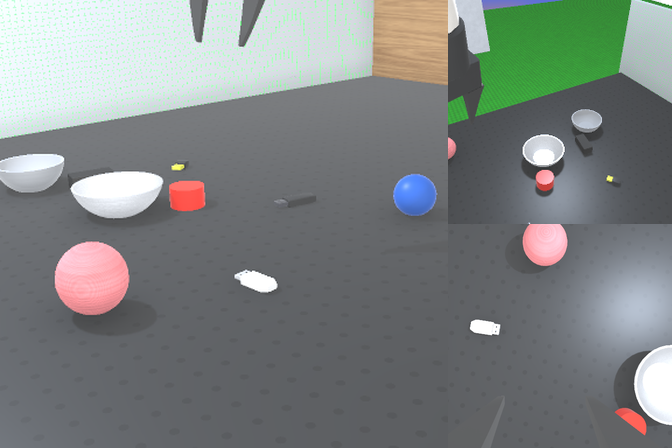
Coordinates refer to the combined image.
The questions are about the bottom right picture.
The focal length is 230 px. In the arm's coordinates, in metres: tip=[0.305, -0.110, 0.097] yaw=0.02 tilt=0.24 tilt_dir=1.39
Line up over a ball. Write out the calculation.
Ball: at (545, 243)
Going straight down, the gripper lands at: (538, 367)
Error right in the image ≈ 0.007 m
Error up in the image ≈ 0.149 m
Image right, in the arm's axes = (cos(yaw), sin(yaw)) = (cos(0.02), sin(0.02)) = (1.000, 0.020)
Image up, in the arm's axes = (-sin(yaw), cos(yaw)) = (-0.020, 1.000)
Move = error right * image right + error up * image up = 0.007 * (1.000, 0.020) + 0.149 * (-0.020, 1.000) = (0.004, 0.149) m
Target = tip + move = (0.305, -0.110) + (0.004, 0.149) = (0.309, 0.039) m
Distance to move = sqrt(0.004^2 + 0.149^2) = 0.149 m
Lined up to begin with (within 0.02 m)? 0.149 >= 0.02, so no
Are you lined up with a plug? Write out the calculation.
Plug: at (485, 327)
Going straight down, the gripper lands at: (538, 367)
Error right in the image ≈ -0.070 m
Error up in the image ≈ 0.054 m
Image right, in the arm's axes = (cos(yaw), sin(yaw)) = (cos(0.02), sin(0.02)) = (1.000, 0.020)
Image up, in the arm's axes = (-sin(yaw), cos(yaw)) = (-0.020, 1.000)
Move = error right * image right + error up * image up = -0.070 * (1.000, 0.020) + 0.054 * (-0.020, 1.000) = (-0.071, 0.053) m
Target = tip + move = (0.305, -0.110) + (-0.071, 0.053) = (0.234, -0.057) m
Distance to move = sqrt((-0.071)^2 + 0.053^2) = 0.089 m
Lined up (within 0.02 m)? 0.089 >= 0.02, so no
